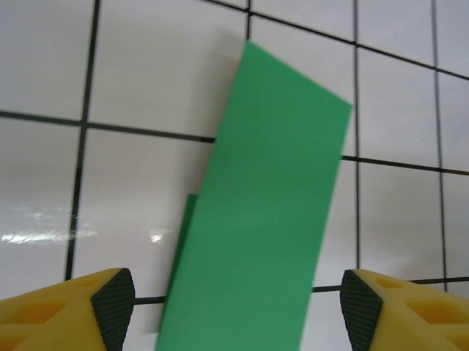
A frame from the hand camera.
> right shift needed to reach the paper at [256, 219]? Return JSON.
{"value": true}
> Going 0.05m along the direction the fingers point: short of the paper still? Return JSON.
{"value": true}
